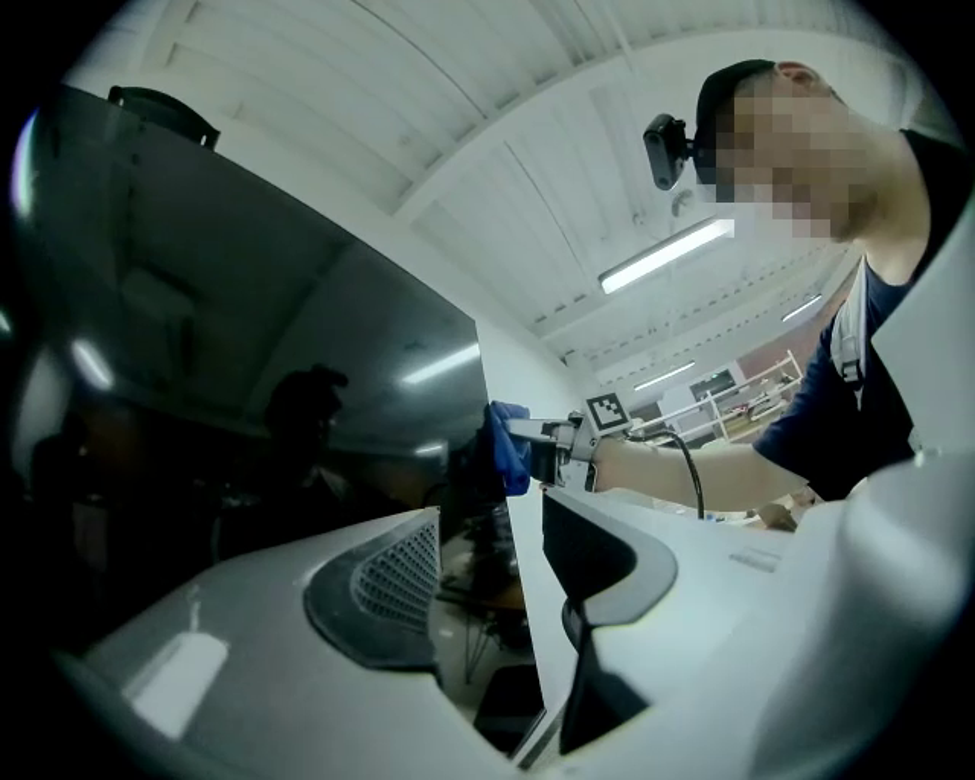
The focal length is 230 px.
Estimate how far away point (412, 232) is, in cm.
114.1
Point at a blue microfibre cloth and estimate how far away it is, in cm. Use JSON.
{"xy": [512, 456], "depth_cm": 30.8}
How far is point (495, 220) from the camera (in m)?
1.298
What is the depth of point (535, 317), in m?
2.286
